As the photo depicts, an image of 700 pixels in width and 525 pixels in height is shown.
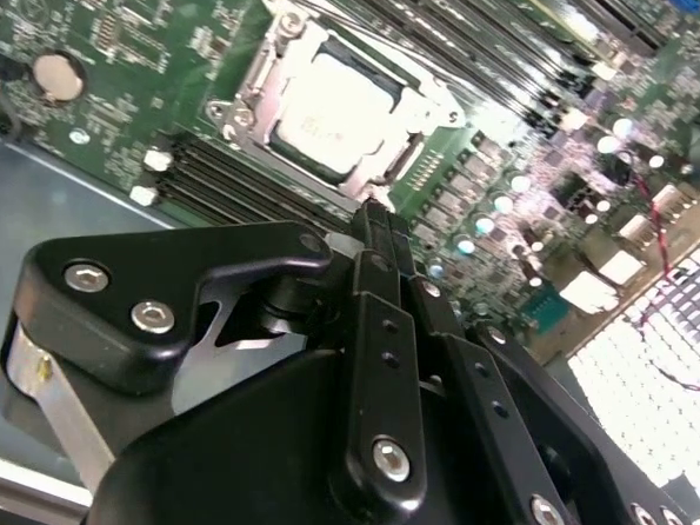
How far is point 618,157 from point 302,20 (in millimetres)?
159

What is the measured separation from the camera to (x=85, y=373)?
69 millimetres

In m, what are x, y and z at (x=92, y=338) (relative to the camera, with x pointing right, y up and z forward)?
(-0.037, -0.011, 0.066)

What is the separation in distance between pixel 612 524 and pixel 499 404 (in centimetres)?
2.5

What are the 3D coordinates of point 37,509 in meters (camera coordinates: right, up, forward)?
(-0.082, -0.065, 0.120)

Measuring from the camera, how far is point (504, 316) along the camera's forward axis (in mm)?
274

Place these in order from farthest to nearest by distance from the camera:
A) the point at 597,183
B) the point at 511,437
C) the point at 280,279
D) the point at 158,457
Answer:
the point at 597,183
the point at 280,279
the point at 511,437
the point at 158,457

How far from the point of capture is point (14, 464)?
0.113m

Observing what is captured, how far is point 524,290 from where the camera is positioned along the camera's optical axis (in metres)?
0.264

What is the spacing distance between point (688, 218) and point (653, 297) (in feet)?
0.131

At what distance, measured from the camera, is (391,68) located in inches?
7.95

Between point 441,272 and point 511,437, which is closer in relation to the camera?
point 511,437

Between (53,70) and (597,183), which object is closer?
(53,70)

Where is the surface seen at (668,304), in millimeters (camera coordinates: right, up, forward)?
(141, -18, 206)

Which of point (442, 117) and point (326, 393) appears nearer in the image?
point (326, 393)

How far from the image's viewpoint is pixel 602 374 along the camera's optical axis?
0.718 feet

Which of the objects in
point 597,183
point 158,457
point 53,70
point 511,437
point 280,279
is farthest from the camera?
point 597,183

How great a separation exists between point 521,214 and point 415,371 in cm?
18.0

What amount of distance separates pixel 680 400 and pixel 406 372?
0.159 meters

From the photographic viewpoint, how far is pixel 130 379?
68 millimetres

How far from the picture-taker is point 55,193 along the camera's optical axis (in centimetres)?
21.1

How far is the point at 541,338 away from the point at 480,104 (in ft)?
0.438

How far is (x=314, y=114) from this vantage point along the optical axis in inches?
8.16
